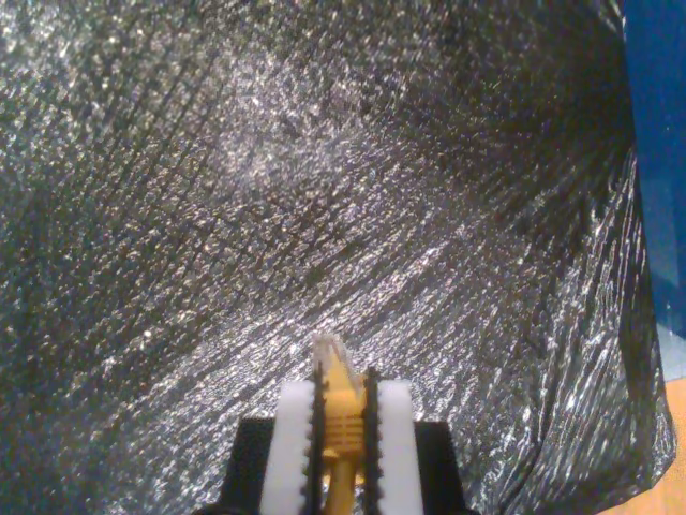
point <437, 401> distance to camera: 12.8in
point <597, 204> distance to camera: 13.0in
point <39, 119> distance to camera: 10.8in
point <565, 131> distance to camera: 12.7in
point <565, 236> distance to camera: 13.0in
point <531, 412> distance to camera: 13.2in
